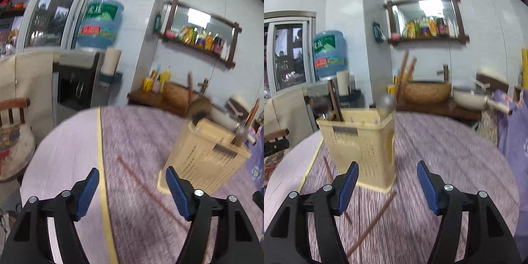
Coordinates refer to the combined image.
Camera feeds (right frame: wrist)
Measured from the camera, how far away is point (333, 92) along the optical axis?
24.5 centimetres

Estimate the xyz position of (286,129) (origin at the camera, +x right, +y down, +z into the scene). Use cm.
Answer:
(-69.4, -1.4, 57.3)

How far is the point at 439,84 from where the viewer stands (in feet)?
2.375

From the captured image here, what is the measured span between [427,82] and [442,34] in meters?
0.466

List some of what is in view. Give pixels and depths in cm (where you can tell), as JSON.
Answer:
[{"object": "dark spoon", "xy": [320, 106]}, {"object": "grey spoon", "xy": [386, 105], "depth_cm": 19.9}, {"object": "basket", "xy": [362, 146], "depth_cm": 19.1}]

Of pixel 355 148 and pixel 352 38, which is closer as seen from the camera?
pixel 355 148

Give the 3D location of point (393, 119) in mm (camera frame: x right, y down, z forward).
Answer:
(-4, -21, 205)

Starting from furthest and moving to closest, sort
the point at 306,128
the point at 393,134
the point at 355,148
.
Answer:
the point at 306,128 → the point at 393,134 → the point at 355,148

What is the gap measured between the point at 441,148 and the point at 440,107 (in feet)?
1.444

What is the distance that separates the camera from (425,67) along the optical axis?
1.036 m

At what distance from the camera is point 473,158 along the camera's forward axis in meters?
0.305

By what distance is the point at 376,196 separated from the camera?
23.2cm

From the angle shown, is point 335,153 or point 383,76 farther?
point 383,76

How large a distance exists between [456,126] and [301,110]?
110.5cm

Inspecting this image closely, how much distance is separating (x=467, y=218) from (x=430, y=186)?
17.8 centimetres

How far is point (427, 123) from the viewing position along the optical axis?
540mm

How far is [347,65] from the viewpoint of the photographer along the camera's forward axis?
35.13 inches

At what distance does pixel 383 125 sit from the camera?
0.173 m
